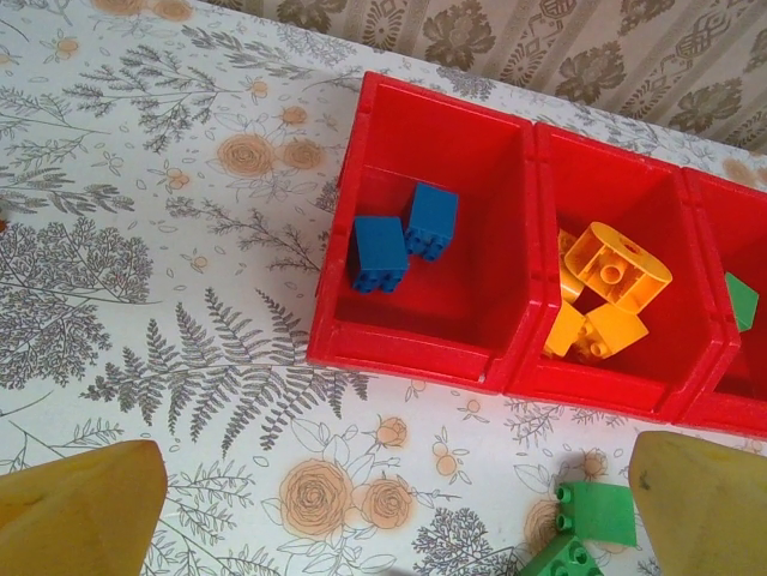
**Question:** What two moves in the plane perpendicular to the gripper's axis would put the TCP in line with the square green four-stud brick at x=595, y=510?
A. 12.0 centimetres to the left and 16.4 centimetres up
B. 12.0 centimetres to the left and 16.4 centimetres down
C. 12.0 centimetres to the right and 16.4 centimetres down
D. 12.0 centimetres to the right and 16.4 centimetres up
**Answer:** C

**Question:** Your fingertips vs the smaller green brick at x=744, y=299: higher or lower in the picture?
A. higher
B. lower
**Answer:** B

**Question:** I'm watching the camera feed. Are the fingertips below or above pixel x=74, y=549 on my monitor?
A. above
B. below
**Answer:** A

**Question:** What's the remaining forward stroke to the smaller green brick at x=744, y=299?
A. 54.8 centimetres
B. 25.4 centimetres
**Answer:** B

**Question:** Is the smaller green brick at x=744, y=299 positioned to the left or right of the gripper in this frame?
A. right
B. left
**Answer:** A

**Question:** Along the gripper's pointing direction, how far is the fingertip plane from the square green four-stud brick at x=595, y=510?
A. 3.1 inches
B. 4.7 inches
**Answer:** B

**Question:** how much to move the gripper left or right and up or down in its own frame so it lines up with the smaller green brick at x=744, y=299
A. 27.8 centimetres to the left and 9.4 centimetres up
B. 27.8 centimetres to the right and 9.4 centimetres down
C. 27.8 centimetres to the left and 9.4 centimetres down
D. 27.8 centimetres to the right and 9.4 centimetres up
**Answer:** B

